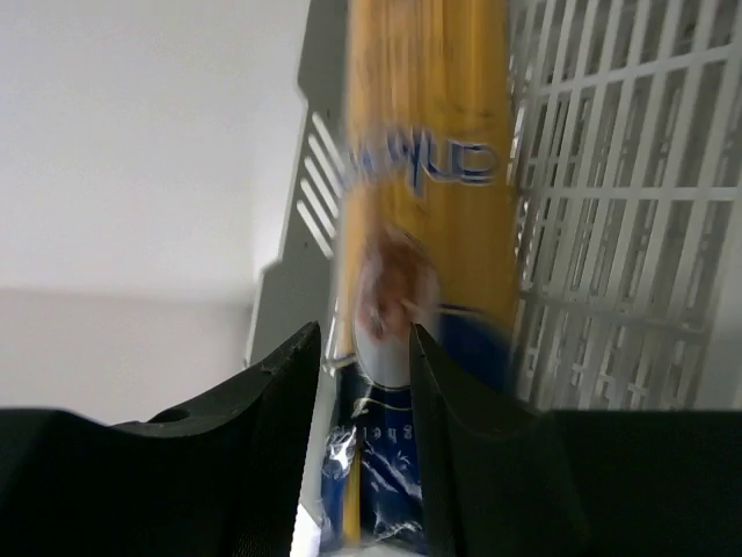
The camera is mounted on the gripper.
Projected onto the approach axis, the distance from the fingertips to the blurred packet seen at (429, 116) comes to 84 mm.
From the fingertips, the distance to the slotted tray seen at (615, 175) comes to 97 mm.
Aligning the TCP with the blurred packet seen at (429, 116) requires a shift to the right.
